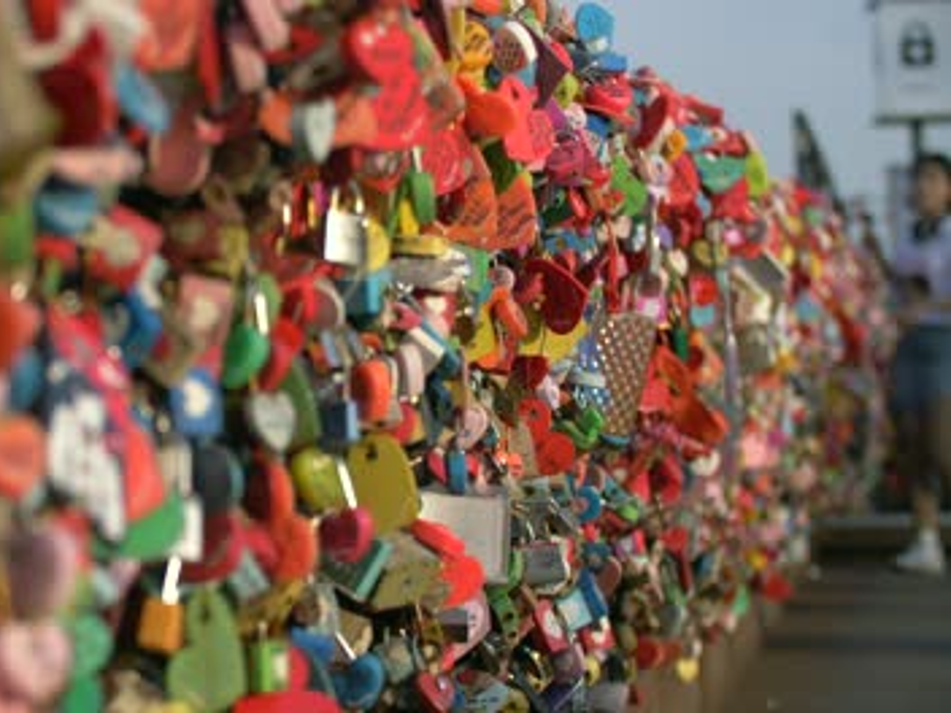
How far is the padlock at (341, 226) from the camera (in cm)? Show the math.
Edges: (350, 186), (347, 267)
Real size ≈ 9.9 cm
Size in the image = √((350 - 347)² + (267 - 186)²) = 81 px
Focal length ≈ 2030 px
Depth = focal length · real size / size in the image = 2030 · 9.9 / 81 = 248.1 cm
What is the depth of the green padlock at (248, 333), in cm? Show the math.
Edges: (259, 276), (234, 390)
Real size ≈ 11.8 cm
Size in the image = √((259 - 234)² + (390 - 276)²) = 117 px
Depth = focal length · real size / size in the image = 2030 · 11.8 / 117 = 204.7 cm
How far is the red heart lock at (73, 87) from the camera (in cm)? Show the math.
Edges: (73, 51), (100, 143)
Real size ≈ 7.1 cm
Size in the image = √((100 - 73)² + (143 - 51)²) = 96 px
Depth = focal length · real size / size in the image = 2030 · 7.1 / 96 = 150.1 cm
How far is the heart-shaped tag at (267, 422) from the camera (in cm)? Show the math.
Edges: (280, 389), (280, 454)
Real size ≈ 6.8 cm
Size in the image = 454 - 389 = 65 px
Depth = focal length · real size / size in the image = 2030 · 6.8 / 65 = 212.4 cm
